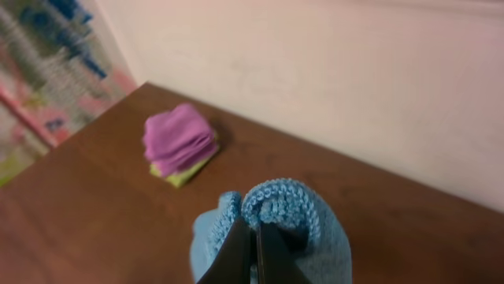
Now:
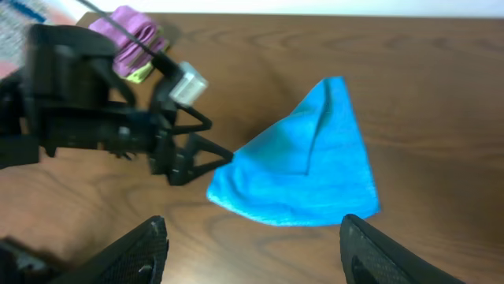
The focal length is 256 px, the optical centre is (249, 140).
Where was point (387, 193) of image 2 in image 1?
out of view
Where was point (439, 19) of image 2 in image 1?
out of view
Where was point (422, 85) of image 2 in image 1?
out of view
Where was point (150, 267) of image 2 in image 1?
on the gripper
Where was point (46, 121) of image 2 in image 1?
moved
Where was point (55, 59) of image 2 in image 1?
moved
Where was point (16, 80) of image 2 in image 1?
moved
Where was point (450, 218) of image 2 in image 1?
out of view
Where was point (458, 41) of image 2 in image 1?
out of view
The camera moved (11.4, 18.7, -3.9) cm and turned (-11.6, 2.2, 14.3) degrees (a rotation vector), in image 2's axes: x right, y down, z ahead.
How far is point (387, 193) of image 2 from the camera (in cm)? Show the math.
In image 1: out of view, so can't triangulate
Depth by eye ≈ 41.9 cm
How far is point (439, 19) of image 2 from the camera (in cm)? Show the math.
In image 1: out of view, so can't triangulate
Depth by eye ≈ 56.1 cm
